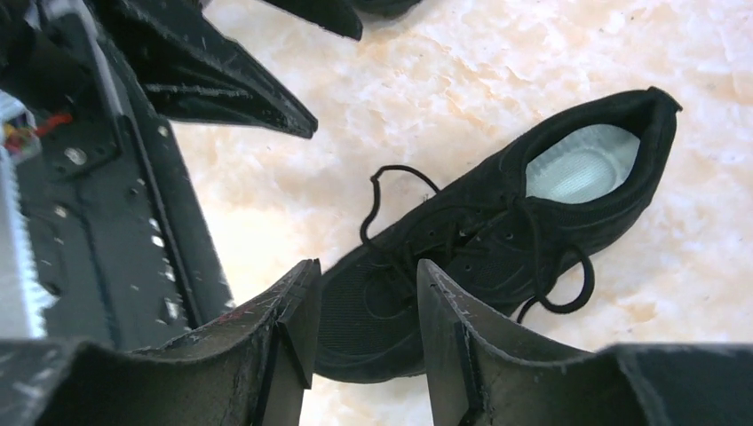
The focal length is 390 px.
Q: Placing a thin print of this photo face down on a lightbox and looking down through the paper, which side would the shoe at (594,141) appear on: left or right?
A: left B: right
A: A
Q: If the camera turned away from the smooth pale insole at (579,170) by mistake, from which edge of the view would the smooth pale insole at (579,170) leave, left or right?
A: right B: left
A: A
